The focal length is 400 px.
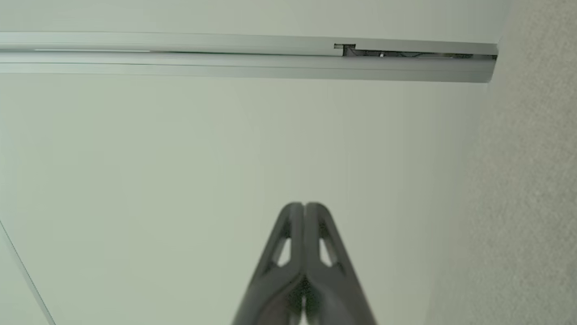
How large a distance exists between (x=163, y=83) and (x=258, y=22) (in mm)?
209

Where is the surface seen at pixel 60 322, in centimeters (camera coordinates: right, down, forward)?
(-67.3, 46.8, 115.3)

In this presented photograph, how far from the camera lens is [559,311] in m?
0.218

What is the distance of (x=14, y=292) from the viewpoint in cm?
109.6

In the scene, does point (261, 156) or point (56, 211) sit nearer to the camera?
point (261, 156)

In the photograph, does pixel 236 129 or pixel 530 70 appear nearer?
pixel 530 70

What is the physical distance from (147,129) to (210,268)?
0.372 meters

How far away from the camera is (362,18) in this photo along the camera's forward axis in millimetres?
629

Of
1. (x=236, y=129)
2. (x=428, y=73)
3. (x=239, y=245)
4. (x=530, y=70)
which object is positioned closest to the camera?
(x=530, y=70)

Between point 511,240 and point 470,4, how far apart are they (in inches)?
17.35

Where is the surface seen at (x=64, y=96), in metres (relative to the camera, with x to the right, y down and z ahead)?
(-0.425, -0.124, 0.776)

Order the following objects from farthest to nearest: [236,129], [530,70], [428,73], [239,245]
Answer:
[239,245]
[236,129]
[428,73]
[530,70]

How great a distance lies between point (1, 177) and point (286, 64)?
0.695 m

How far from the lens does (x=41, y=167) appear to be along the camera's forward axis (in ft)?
2.847

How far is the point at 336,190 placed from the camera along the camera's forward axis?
79.0 cm

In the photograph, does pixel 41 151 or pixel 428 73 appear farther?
pixel 41 151

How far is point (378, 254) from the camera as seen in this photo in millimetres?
860

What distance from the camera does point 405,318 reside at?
0.955 metres

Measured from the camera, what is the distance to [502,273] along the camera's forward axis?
0.296 meters

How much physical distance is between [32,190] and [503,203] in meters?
0.954

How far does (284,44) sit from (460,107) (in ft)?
1.032

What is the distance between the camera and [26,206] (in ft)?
3.054

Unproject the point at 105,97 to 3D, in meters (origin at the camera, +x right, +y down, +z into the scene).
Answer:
(-0.342, -0.121, 0.765)
